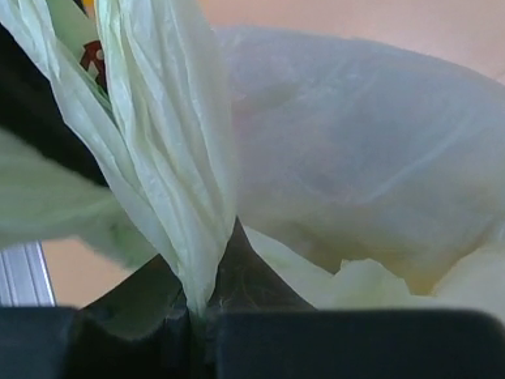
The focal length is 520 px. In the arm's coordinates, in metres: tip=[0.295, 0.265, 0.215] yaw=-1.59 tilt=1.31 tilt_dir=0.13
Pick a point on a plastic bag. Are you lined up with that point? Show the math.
Plastic bag: at (158, 137)
Where the gripper would land, going straight down: (214, 215)
Error right in the picture ~ 0.018 m (as if seen from straight overhead; perspective puts the point's pixel left of the landing spot)
Error up in the picture ~ 0.001 m
Picture right, in the arm's axes = (cos(yaw), sin(yaw)) = (cos(-1.59), sin(-1.59)) = (-0.019, -1.000)
Picture up, in the arm's axes = (-sin(yaw), cos(yaw)) = (1.000, -0.019)
Move = error right * picture right + error up * picture up = 0.018 * (-0.019, -1.000) + 0.001 * (1.000, -0.019) = (0.001, -0.018) m
New position = tip + move = (0.295, 0.265) + (0.001, -0.018) = (0.296, 0.247) m
Distance to move = sqrt(0.001**2 + (-0.018)**2) = 0.018 m
Lined up (within 0.02 m)? 0.018 < 0.02, so yes
